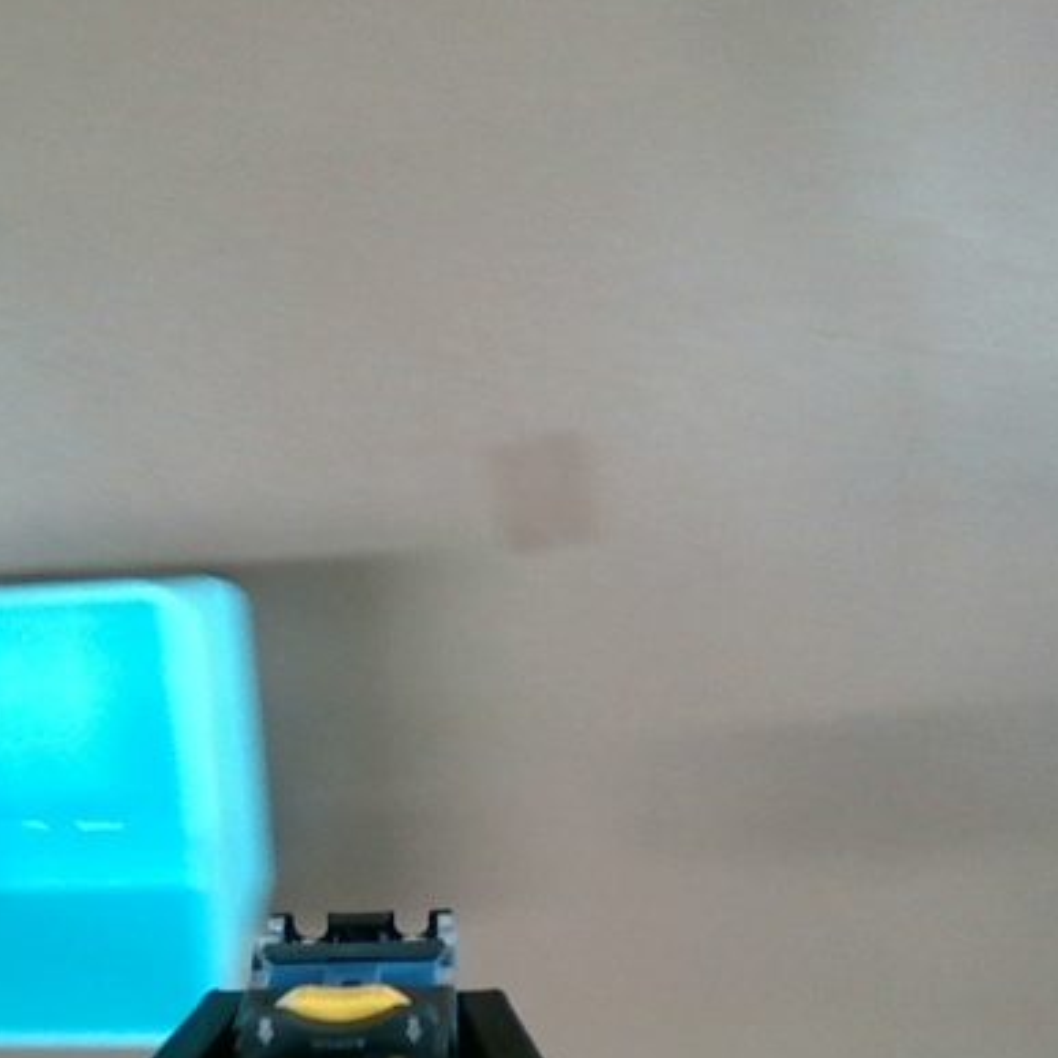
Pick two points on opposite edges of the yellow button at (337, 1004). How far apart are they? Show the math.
Real size ≈ 1.7 cm
Opposite edges: (277, 1004), (405, 1004)
Size in the image = 405 - 277 = 128 px
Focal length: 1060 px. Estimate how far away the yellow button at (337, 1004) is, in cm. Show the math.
Depth = focal length * real size / size in the image = 1060 * 1.7 / 128 = 14.1 cm
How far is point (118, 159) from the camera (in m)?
0.275
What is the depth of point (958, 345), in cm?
26.8
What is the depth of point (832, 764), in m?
0.291
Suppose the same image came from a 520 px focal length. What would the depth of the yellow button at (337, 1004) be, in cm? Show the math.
Depth = focal length * real size / size in the image = 520 * 1.7 / 128 = 6.9 cm
